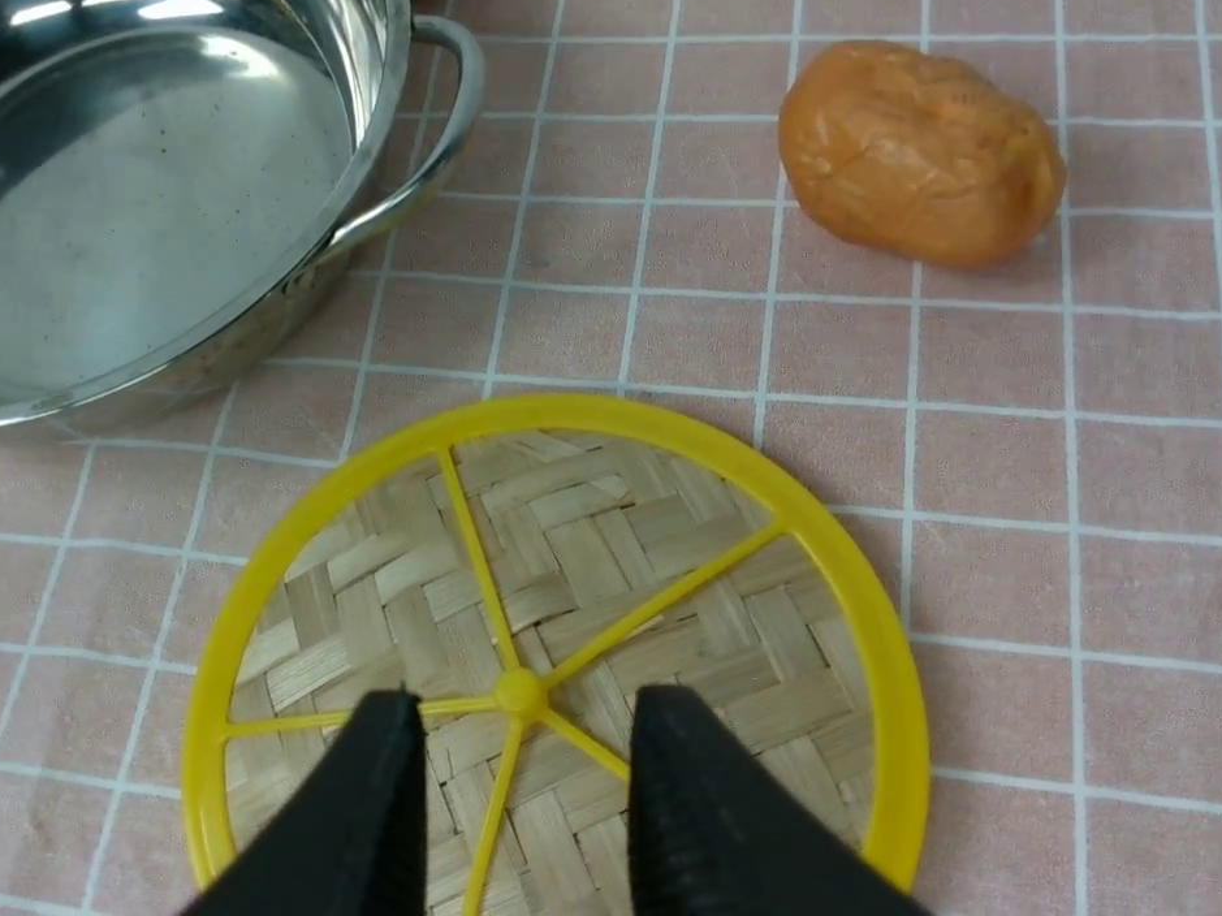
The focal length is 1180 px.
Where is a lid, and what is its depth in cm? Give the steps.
Position in the image: (564, 564)
Edges: (202, 654), (912, 654)
Size in the image = 912 - 202 = 710 px
Actual size: about 22.4 cm
Depth = focal length * actual size / size in the image = 1180 * 22.4 / 710 = 37.2 cm
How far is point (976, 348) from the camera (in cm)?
40.0
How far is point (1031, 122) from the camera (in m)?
0.371
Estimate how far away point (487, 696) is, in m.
0.349
